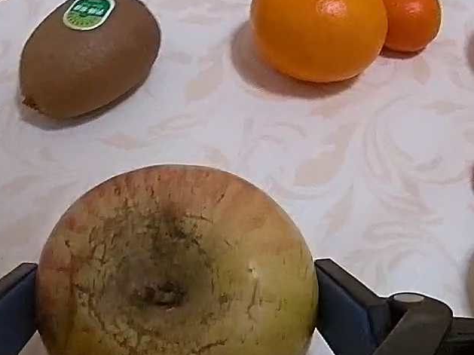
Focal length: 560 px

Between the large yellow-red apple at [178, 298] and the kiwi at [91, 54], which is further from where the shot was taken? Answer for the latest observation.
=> The kiwi
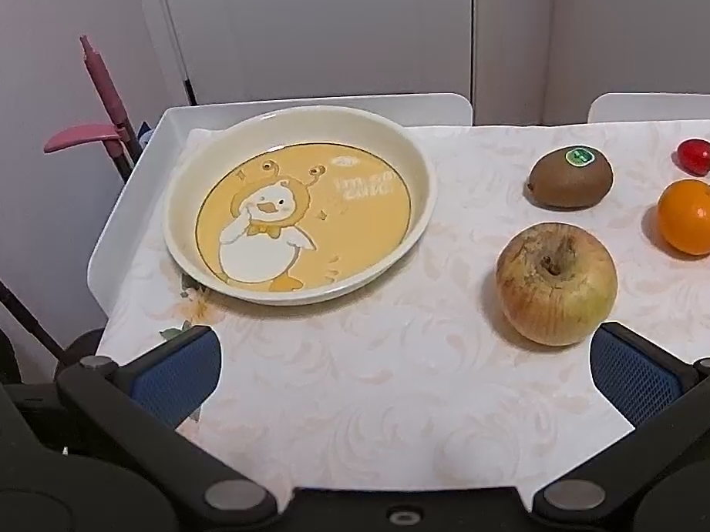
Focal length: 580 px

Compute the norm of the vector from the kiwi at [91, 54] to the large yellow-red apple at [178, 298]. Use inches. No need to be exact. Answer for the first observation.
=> Approx. 4 inches
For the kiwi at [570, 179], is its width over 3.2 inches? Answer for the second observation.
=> No
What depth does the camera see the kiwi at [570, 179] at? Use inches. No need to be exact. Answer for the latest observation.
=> Approx. 15 inches
